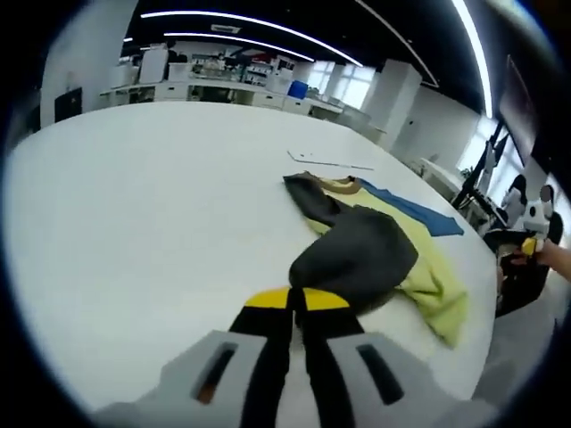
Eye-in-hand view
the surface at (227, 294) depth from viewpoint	146 millimetres.
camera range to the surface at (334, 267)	138 millimetres.
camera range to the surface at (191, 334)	107 millimetres.
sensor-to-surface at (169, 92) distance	1360 millimetres.
